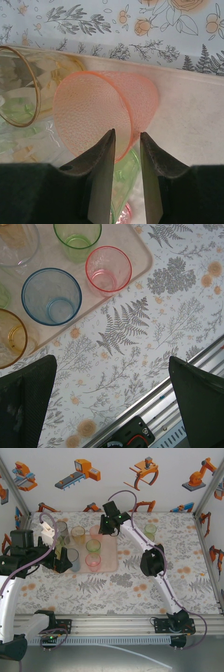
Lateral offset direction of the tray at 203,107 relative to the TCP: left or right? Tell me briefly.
right
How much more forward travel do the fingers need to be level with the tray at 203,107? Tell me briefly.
Something like 49 millimeters.
